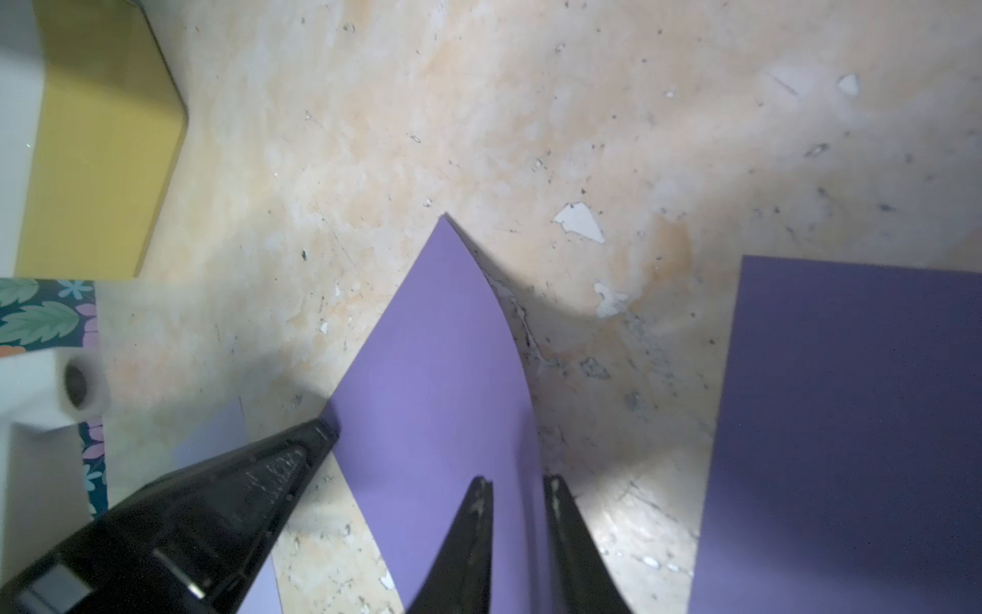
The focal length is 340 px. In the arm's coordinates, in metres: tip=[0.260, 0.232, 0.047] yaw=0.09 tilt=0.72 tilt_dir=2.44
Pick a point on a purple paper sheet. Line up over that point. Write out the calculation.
Purple paper sheet: at (844, 517)
Going straight down, the gripper lands at: (563, 446)
Offset right in the picture: about 0.077 m
Offset up in the picture: about -0.002 m
Picture right, in the arm's axes = (cos(yaw), sin(yaw)) = (cos(0.09), sin(0.09)) = (0.996, 0.090)
Picture up, in the arm's axes = (-sin(yaw), cos(yaw)) = (-0.090, 0.996)
Move = offset right * picture right + offset up * picture up = 0.077 * (0.996, 0.090) + (-0.002) * (-0.090, 0.996) = (0.077, 0.005) m
Goal = tip + move = (0.260, 0.232) + (0.077, 0.005) = (0.337, 0.237) m
Length of the move = sqrt(0.077^2 + 0.005^2) = 0.077 m
Already lined up (within 0.02 m)? 0.077 >= 0.02, so no
